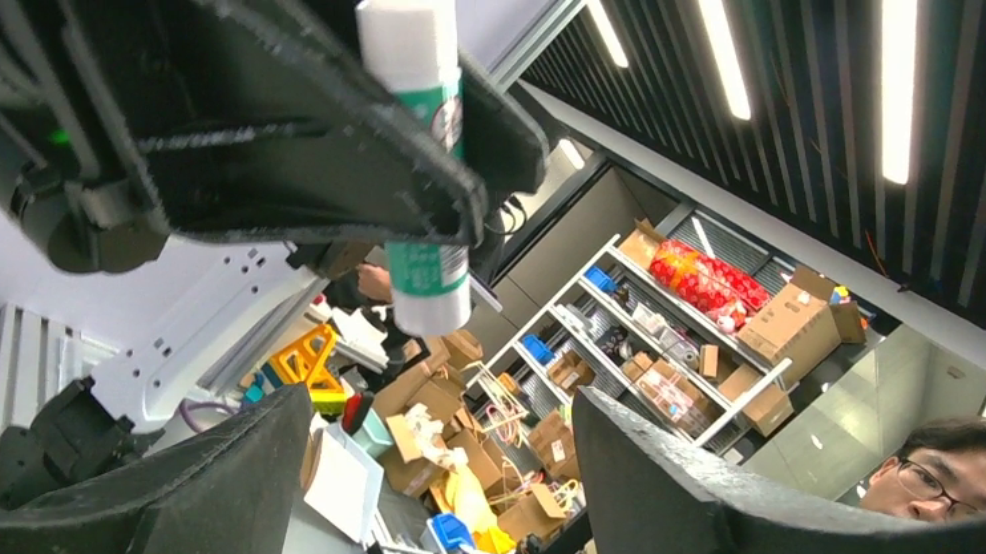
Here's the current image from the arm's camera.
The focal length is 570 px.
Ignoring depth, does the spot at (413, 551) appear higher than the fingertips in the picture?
no
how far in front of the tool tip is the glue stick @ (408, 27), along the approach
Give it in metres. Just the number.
0.025
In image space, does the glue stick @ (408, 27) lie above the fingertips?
yes
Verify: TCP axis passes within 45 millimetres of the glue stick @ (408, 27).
no
